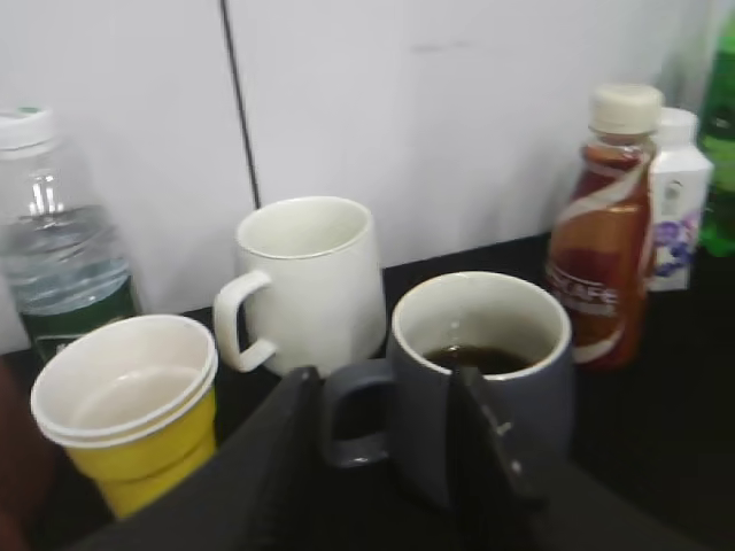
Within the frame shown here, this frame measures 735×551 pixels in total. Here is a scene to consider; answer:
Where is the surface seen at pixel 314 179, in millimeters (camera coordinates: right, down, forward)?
(-39, -56, 412)

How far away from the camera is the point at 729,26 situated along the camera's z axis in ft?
1.303

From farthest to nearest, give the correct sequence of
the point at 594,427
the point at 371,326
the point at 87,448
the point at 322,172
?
the point at 322,172, the point at 371,326, the point at 594,427, the point at 87,448

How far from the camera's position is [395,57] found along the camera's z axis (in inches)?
15.34

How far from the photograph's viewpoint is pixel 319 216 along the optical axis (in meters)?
0.378

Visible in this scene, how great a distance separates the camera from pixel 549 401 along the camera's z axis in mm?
230

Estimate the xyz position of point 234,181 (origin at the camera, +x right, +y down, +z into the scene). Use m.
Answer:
(-0.093, -0.052, 0.395)

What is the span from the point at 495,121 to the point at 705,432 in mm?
251

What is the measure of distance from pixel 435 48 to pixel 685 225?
0.679 feet

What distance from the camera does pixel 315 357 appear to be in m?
0.337

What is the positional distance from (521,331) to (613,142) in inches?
4.16

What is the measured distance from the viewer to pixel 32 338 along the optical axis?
12.15 inches

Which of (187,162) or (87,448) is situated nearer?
(87,448)

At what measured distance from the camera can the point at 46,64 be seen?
0.332 m

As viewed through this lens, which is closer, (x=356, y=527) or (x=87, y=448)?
(x=87, y=448)

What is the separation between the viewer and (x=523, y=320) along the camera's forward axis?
0.277 metres

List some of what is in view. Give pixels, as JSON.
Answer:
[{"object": "blue-gray rounded ceramic mug", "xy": [482, 378]}]

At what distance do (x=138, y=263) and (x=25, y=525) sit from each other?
0.185 meters
